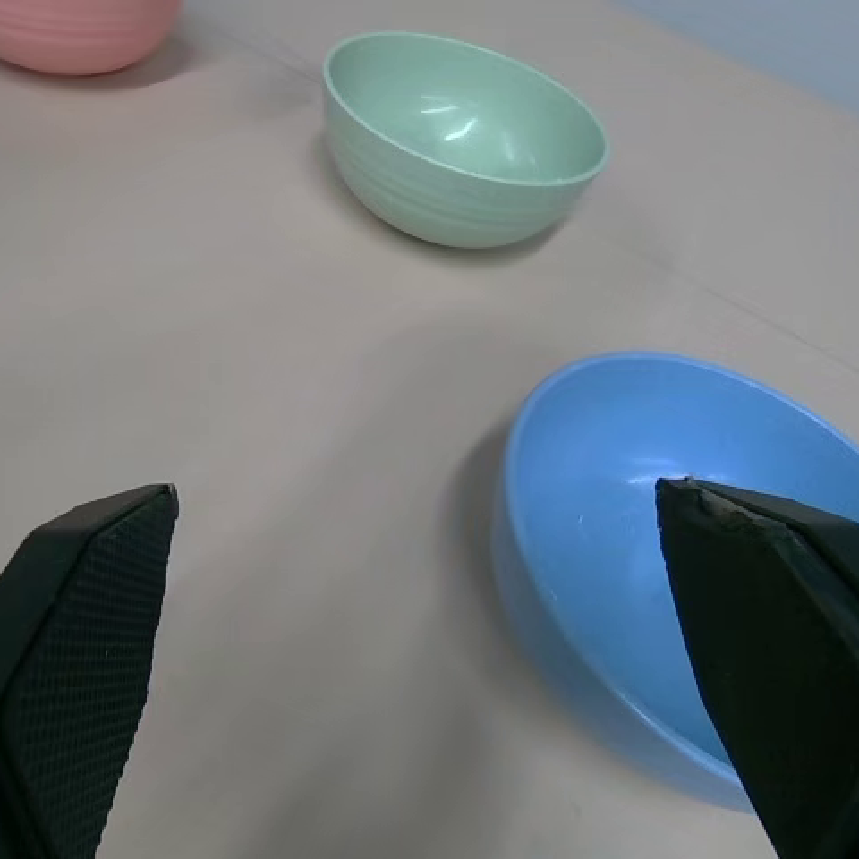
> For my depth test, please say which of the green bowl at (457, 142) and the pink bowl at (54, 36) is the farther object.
green bowl
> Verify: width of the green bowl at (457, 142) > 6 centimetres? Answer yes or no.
Yes
